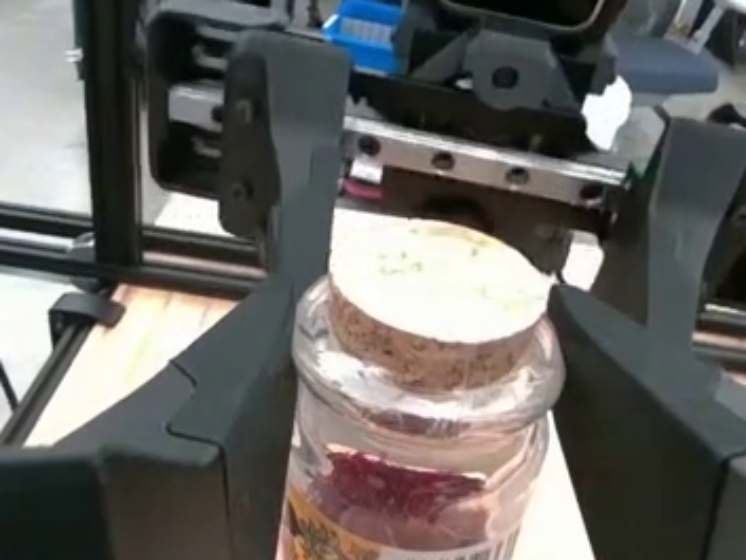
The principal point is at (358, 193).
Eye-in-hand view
- Relative to the camera, where is the tiny jar? Axes are x right, y down, z forward; units are centimetres.
= (0.8, 1.8, 8.1)
- Hey, could you tell me where the cork sits relative to the gripper camera? Give me x, y, z in centimetres, with the axes defined as x right, y down, z forward.
= (1.0, 1.2, 8.6)
